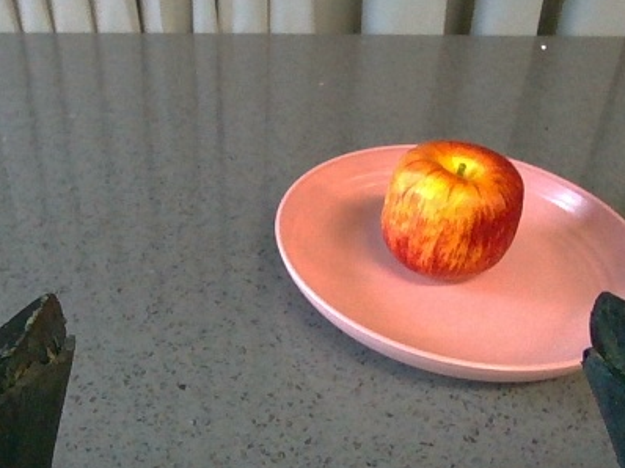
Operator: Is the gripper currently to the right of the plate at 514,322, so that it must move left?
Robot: No
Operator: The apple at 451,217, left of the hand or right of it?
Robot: right
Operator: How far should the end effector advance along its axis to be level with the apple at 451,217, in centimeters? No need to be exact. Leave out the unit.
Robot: 17
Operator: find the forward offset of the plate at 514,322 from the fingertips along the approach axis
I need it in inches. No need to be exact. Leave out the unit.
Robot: 6
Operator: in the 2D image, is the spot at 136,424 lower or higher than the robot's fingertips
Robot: Lower
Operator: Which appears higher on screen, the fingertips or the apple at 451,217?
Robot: The apple at 451,217
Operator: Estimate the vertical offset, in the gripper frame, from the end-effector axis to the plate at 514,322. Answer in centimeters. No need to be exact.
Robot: 15 down
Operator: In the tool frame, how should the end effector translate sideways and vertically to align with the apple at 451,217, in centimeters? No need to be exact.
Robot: 8 right; 10 down
